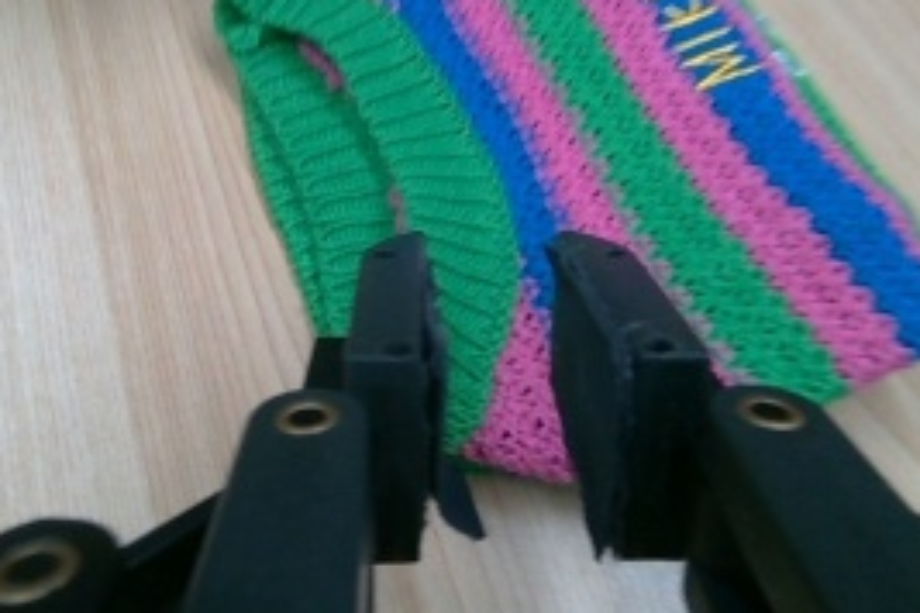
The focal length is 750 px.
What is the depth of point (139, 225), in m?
0.16
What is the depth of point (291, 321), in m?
0.15
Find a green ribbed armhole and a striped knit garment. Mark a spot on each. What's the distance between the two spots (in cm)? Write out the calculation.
Green ribbed armhole: at (366, 139), depth ≈ 16.5 cm
Striped knit garment: at (518, 77), depth ≈ 16.8 cm
Offset across the image ≈ 3.7 cm
Depth offset = 16.8 − 16.5 = 0.3 cm
Total distance = √(offset across the image² + depth offset²) = √(3.7² + 0.3²) = 3.7 cm
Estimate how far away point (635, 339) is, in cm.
7.6
